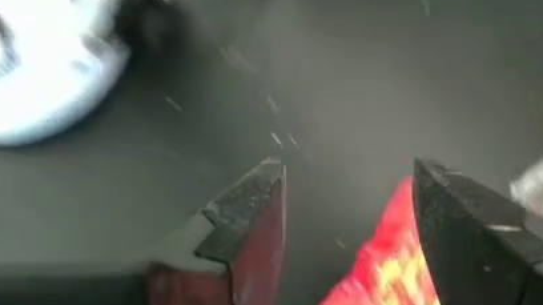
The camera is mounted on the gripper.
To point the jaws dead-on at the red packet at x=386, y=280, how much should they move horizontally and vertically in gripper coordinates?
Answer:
1 inch to the right and 3 inches down
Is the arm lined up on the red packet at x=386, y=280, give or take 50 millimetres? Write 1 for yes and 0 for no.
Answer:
0
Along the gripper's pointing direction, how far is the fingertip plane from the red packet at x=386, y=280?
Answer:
about 2 inches
